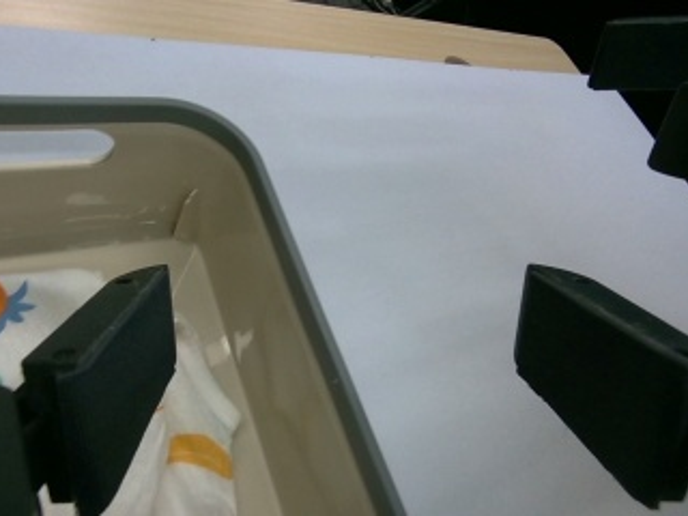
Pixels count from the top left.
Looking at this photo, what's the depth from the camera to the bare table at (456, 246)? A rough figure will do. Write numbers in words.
three hundred sixty-six millimetres

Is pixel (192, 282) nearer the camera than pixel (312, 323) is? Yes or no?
no

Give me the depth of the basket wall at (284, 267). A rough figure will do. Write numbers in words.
one hundred ninety millimetres

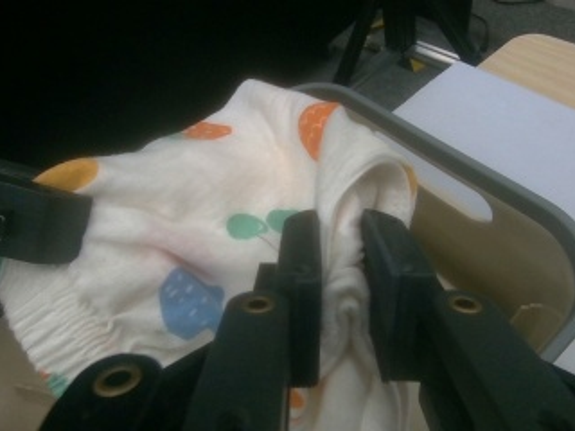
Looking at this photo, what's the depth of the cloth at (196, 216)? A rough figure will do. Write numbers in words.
one hundred twenty-two millimetres

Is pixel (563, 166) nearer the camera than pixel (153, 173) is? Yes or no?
no

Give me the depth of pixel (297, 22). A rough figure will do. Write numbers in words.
one thousand one hundred seventy-five millimetres

